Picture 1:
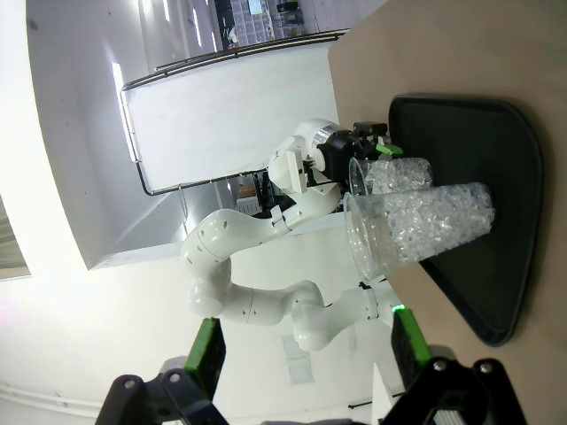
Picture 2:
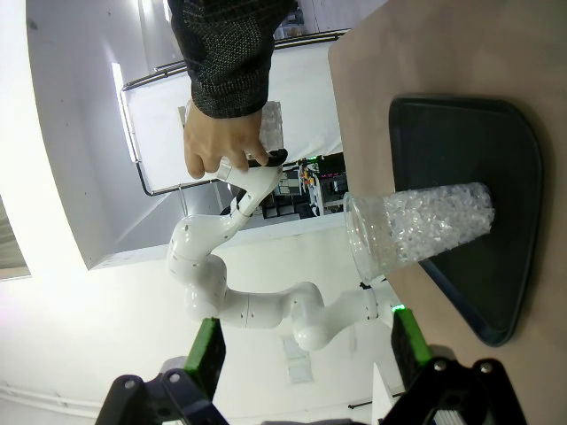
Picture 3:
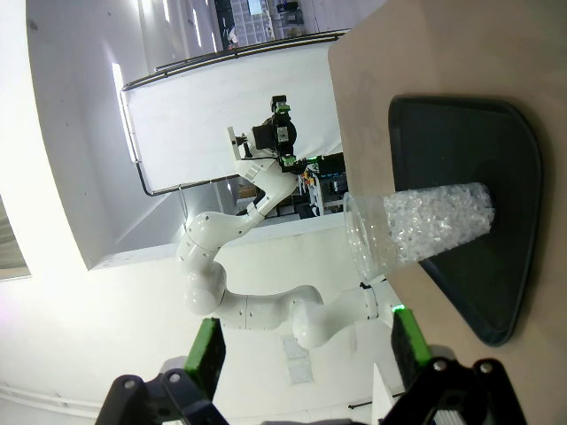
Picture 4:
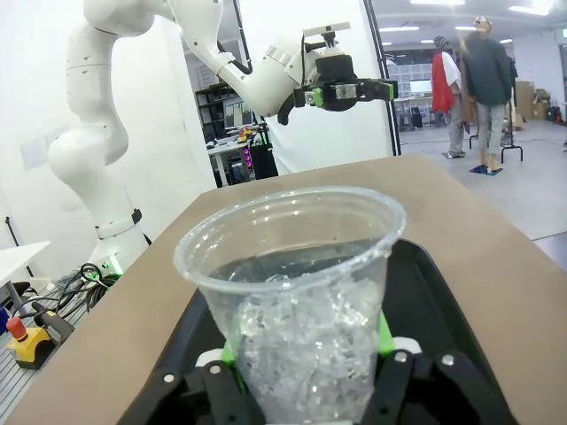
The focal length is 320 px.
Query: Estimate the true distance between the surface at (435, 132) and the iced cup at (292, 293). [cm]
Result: 644.5
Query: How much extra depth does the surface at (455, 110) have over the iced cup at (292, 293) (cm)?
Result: 354.0
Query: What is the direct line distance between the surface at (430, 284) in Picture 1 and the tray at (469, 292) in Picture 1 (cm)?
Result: 13.8
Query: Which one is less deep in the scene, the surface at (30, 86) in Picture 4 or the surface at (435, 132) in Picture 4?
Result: surface at (30, 86) in Picture 4
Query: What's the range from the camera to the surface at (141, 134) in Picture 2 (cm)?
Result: 228.6
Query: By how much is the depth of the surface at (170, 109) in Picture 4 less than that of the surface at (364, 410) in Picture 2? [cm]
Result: 102.3
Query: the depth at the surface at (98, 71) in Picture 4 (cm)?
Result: 53.8
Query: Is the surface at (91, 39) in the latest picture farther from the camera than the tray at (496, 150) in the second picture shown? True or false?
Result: True
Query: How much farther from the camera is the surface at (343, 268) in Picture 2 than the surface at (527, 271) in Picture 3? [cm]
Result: 170.5
